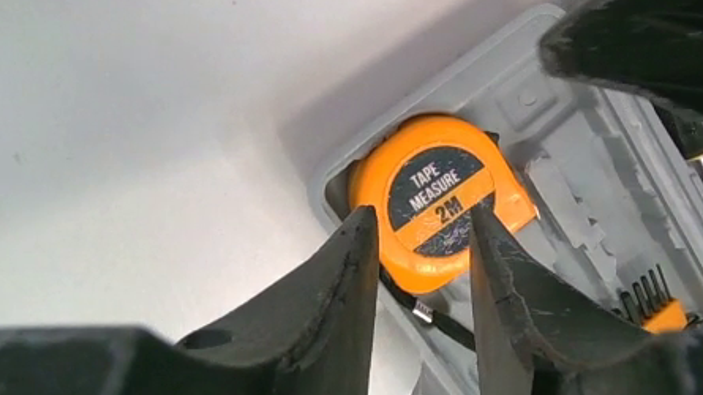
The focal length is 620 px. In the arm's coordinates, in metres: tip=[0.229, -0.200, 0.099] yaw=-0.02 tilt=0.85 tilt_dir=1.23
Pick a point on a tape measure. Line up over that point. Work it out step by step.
Tape measure: pixel (438, 166)
Going straight down, the gripper lands at: (359, 188)
Offset right in the image ≈ 0.028 m
Offset up in the image ≈ 0.007 m
Image right, in the arm's axes = (cos(yaw), sin(yaw)) = (cos(-0.02), sin(-0.02)) = (1.000, -0.020)
Image up, in the arm's axes = (-sin(yaw), cos(yaw)) = (0.020, 1.000)
Move = offset right × image right + offset up × image up = 0.028 × (1.000, -0.020) + 0.007 × (0.020, 1.000) = (0.028, 0.006) m
Goal = tip + move = (0.229, -0.200) + (0.028, 0.006) = (0.257, -0.194) m
Length of the move = √(0.028² + 0.006²) = 0.029 m
Already lined up (within 0.02 m)? 0.029 ≥ 0.02, so no
